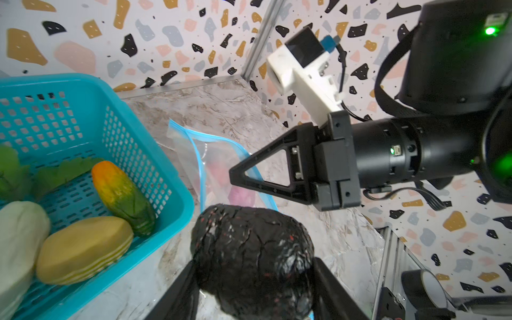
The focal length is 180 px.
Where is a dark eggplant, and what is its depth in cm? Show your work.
Pixel: (253, 249)
Endpoints: (192, 260), (313, 265)
Size in the image = √((313 - 192)² + (265 - 260)²) = 121 px
Physical size ≈ 5.6 cm
Distance from the camera = focal length × physical size / size in the image = 180 × 5.6 / 121 = 8.3 cm
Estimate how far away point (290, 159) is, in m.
0.166
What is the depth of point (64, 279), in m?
0.199
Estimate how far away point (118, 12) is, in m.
0.322
